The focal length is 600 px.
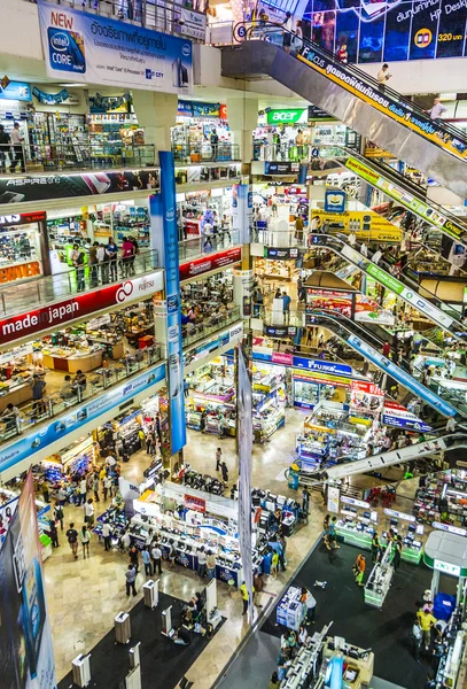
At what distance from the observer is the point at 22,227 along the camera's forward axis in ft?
59.3

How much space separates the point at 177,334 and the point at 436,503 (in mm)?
8793

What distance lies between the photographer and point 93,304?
44.9ft

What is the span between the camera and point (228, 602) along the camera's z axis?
14.0 m

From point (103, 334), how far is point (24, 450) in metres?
8.93

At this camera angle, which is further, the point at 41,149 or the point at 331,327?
the point at 331,327

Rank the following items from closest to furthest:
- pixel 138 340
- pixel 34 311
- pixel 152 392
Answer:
1. pixel 34 311
2. pixel 152 392
3. pixel 138 340

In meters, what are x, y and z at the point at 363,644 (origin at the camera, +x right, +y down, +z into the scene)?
(2.72, 6.29, 12.53)

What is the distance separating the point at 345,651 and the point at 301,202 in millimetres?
22176

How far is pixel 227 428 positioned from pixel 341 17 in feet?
54.2

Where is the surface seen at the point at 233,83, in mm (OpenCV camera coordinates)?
(0, -7225, 16531)

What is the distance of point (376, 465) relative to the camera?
17281 millimetres

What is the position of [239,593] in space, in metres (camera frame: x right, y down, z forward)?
(0.14, 5.96, 14.33)

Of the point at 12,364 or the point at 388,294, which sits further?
the point at 388,294

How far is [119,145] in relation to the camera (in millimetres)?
14516

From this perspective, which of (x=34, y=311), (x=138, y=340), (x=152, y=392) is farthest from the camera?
(x=138, y=340)

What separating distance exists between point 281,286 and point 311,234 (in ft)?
27.2

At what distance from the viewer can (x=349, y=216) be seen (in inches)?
760

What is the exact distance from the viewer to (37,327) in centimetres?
1223

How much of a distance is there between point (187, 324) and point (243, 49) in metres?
7.85

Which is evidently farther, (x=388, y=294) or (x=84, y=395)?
(x=388, y=294)

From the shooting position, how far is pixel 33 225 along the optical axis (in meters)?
17.3

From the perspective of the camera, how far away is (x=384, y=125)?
1223 centimetres
